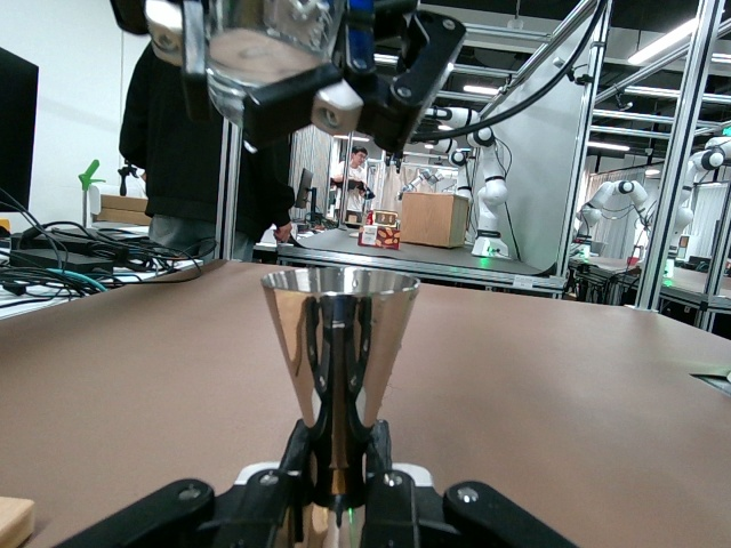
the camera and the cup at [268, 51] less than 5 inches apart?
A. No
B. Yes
A. No
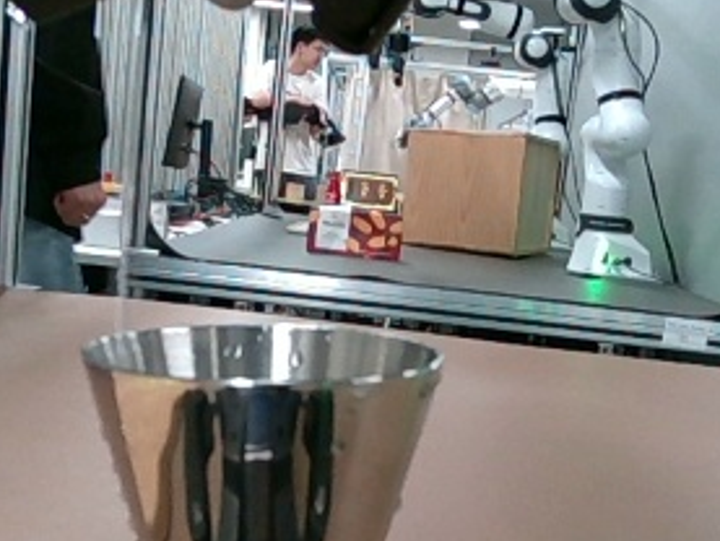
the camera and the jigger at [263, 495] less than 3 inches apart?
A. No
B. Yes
A. No
